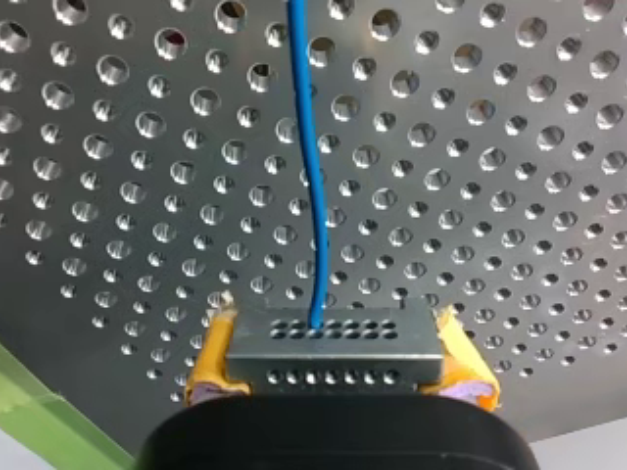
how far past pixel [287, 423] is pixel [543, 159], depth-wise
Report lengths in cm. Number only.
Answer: 13.1
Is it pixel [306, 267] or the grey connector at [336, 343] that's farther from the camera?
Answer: pixel [306, 267]
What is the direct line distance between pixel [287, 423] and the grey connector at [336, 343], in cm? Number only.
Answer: 3.6
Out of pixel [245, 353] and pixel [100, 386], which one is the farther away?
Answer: pixel [100, 386]
